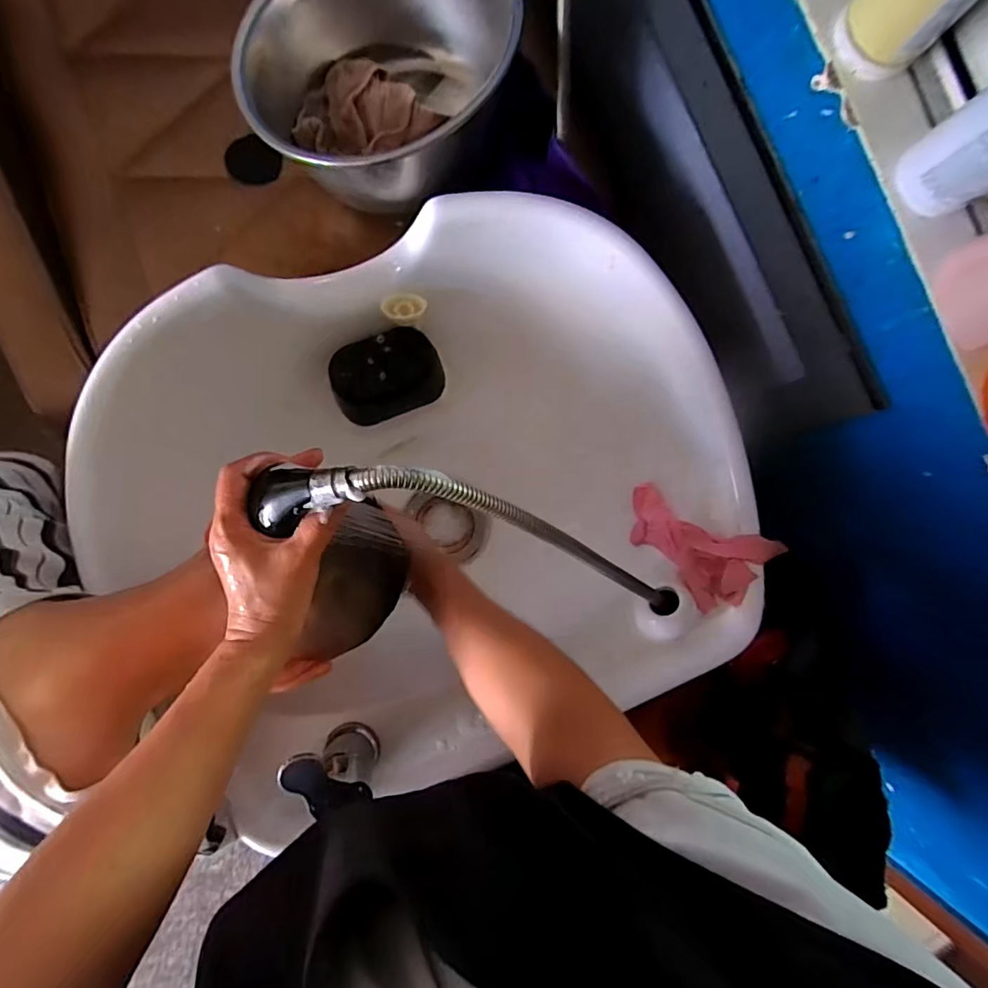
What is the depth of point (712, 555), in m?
0.51
